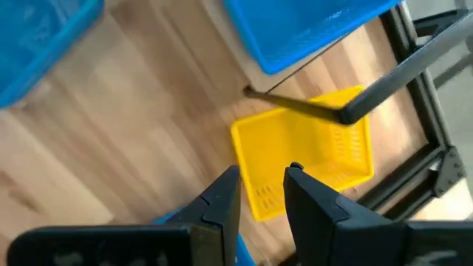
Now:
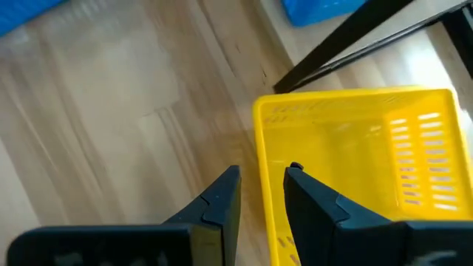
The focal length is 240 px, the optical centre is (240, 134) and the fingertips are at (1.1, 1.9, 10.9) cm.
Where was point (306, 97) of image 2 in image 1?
[269, 114]
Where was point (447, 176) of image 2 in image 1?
[359, 151]
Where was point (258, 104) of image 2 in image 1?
[235, 125]
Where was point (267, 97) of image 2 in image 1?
[242, 120]
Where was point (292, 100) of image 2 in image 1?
[259, 118]
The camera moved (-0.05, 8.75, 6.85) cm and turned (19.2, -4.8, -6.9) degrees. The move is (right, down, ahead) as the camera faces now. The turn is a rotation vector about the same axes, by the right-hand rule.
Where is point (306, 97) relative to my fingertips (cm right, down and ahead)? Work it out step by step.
Same point in image 1: (269, 114)
Lens distortion: small
Corrected for the turn = (269, 114) rotated by (-19.2, 4.8, 6.9) degrees = (288, 201)
Parallax in y = 201 - 97 = 104 px
Pixels from centre = 201 - 134 = 67 px
Depth = (focal length * move down - pixels from centre * move ahead) / parallax = (240 * 8.75 - 67 * 6.85) / 104 = (2100 - 458.95) / 104 = 1641.05 / 104 = 15.8 cm
Right of the camera = (x - centre x) * depth / focal length = (306 - 240) * 15.8 / 240 = 4.3 cm
Down from the camera = (y - centre y) * depth / focal length = (97 - 134) * 15.8 / 240 = -2.4 cm
From the fingertips = (right, down, depth) - fingertips = (4.3, -2.4, 15.8) - (1.1, 1.9, 10.9) = (3.2, -4.3, 4.9) cm
Is that point where the fingertips would close? no
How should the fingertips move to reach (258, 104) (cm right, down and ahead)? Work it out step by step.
Same point in image 1: (235, 125)
Lens distortion: small
Corrected for the turn = (235, 125) rotated by (-19.2, 4.8, 6.9) degrees = (252, 208)
Parallax in y = 208 - 104 = 104 px
Pixels from centre = 208 - 134 = 74 px
Depth = (focal length * move down - pixels from centre * move ahead) / parallax = (240 * 8.75 - 74 * 6.85) / 104 = (2100 - 506.9) / 104 = 1593.1 / 104 = 15.3 cm
Right of the camera = (x - centre x) * depth / focal length = (258 - 240) * 15.3 / 240 = 1.1 cm
Down from the camera = (y - centre y) * depth / focal length = (104 - 134) * 15.3 / 240 = -1.9 cm
From the fingertips = (right, down, depth) - fingertips = (1.1, -1.9, 15.3) - (1.1, 1.9, 10.9) = (0.0, -3.8, 4.4) cm
Is that point where the fingertips would close? no
